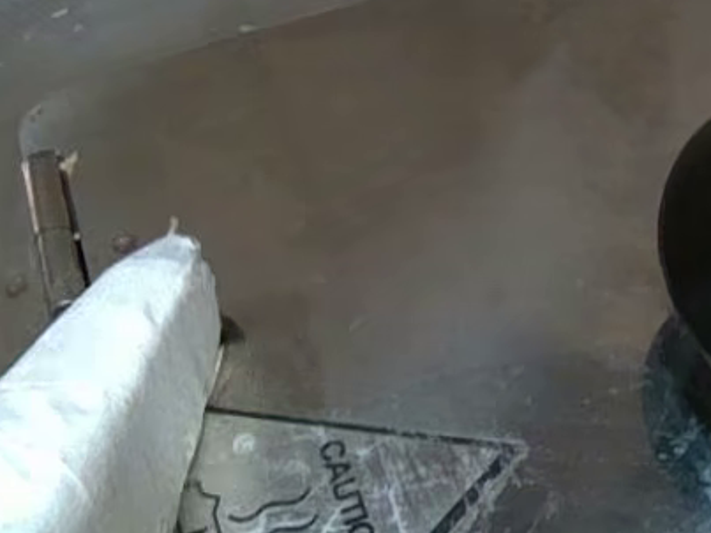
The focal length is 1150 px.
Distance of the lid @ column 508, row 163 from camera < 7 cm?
no
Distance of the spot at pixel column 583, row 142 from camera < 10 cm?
no
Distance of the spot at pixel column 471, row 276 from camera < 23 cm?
yes
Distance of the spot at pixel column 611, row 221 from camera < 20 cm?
yes
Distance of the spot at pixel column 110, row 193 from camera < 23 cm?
yes
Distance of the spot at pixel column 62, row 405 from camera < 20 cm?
yes
